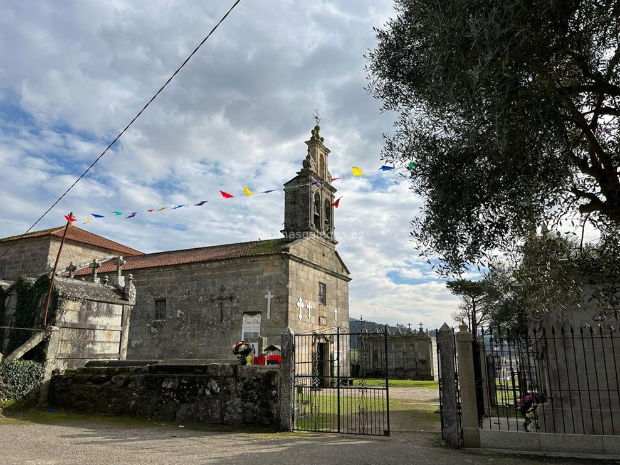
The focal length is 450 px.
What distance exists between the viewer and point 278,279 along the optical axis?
19.2 metres

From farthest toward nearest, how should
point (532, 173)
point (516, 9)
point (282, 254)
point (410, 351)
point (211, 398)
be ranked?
1. point (410, 351)
2. point (282, 254)
3. point (211, 398)
4. point (532, 173)
5. point (516, 9)

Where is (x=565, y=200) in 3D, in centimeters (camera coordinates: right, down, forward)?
(380, -48, 664)

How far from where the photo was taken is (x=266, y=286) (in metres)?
19.4

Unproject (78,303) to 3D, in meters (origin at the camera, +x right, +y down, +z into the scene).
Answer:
(-6.38, 1.94, 12.31)

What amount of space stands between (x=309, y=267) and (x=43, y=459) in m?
14.9

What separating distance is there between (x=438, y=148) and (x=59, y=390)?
11.1 meters

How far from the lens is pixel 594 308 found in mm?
8637

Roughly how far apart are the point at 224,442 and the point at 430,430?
468cm

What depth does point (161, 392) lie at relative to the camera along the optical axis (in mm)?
10829

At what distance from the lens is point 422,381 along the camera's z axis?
26.7 metres

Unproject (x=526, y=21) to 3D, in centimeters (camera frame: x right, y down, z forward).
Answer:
(253, -247, 524)

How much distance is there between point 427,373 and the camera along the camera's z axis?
2817 cm

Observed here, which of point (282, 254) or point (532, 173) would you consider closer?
point (532, 173)

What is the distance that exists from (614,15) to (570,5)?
558mm

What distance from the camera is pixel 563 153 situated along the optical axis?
659cm

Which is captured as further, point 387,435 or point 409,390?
point 409,390

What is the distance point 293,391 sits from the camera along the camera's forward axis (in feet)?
32.1

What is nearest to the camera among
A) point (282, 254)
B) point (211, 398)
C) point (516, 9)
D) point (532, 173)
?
point (516, 9)

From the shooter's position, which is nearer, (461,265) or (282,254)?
(461,265)

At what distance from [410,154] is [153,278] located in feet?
56.3

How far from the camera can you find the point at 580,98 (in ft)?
20.9

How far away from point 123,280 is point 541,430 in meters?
12.3
